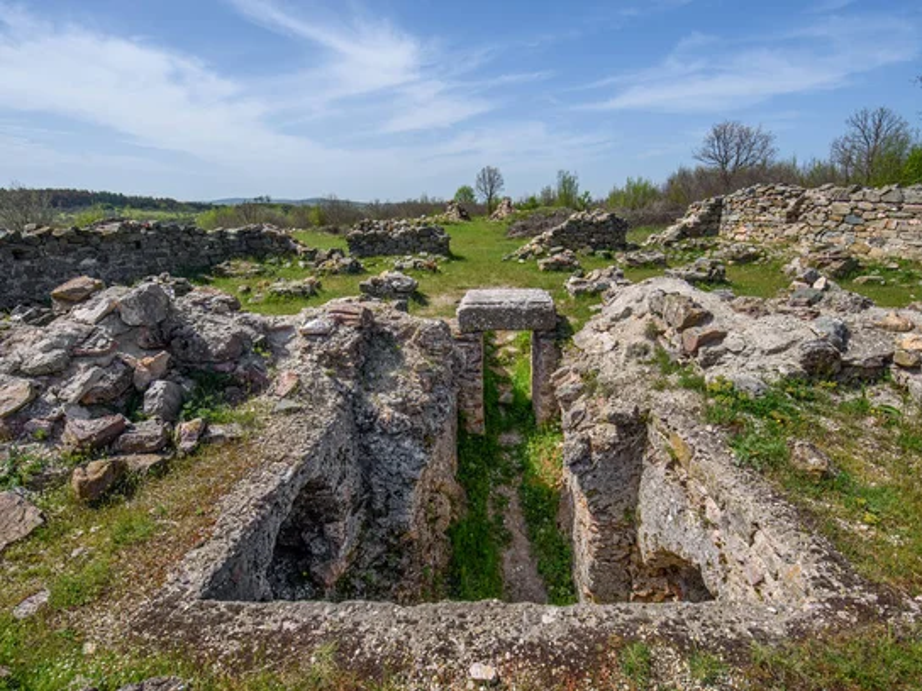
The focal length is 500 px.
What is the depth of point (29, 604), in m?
3.129
